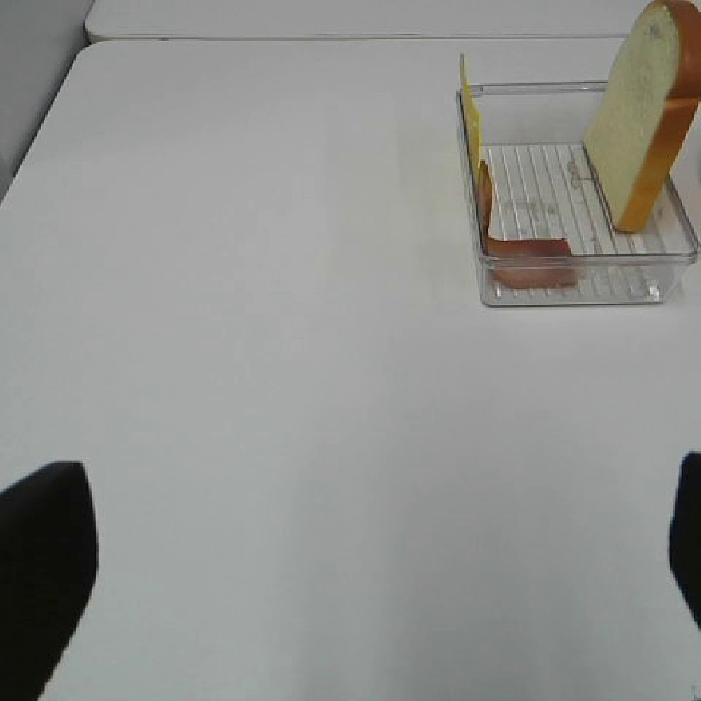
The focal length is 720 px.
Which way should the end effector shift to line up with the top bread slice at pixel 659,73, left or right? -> right
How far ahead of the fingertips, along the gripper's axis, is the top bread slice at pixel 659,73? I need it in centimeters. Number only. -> 37.3
